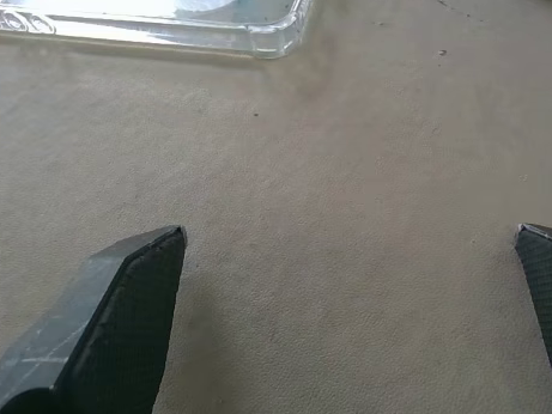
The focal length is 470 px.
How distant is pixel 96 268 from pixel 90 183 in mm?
52

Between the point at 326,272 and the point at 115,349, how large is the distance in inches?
1.85

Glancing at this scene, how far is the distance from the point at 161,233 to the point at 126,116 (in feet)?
0.16

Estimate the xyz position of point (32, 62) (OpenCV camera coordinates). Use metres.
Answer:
(-0.076, -0.045, 0.153)

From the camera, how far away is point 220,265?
0.345 feet

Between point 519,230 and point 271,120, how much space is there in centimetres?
6.7

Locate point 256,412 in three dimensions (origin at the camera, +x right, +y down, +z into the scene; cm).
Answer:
(-0.4, 3.8, 8.7)

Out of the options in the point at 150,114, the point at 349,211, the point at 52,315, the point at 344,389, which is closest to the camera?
the point at 52,315

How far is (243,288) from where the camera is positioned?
101 mm

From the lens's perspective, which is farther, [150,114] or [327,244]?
[150,114]

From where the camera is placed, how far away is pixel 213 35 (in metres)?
0.15

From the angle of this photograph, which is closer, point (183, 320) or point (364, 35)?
point (183, 320)

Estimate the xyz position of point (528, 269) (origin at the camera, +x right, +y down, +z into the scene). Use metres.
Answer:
(0.052, 0.013, 0.093)

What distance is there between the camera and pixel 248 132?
0.12 meters

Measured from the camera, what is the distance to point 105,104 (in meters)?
0.14

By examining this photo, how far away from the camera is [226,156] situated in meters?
0.12

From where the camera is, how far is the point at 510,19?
141mm

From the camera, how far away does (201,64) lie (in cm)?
14.5

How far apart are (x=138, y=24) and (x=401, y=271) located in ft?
0.37

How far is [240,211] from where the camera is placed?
0.367ft

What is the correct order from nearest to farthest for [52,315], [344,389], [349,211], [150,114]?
1. [52,315]
2. [344,389]
3. [349,211]
4. [150,114]

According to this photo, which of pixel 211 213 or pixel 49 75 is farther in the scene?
pixel 49 75
